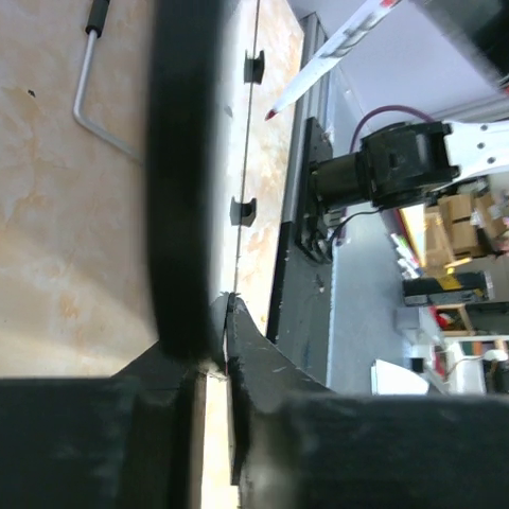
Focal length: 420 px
- What's the camera depth reading for the bent metal rod at 83,82?
- 10.1 inches
- how far left or right do the fingers have to go to be in line with the bent metal rod at 83,82
- 3.3 inches left
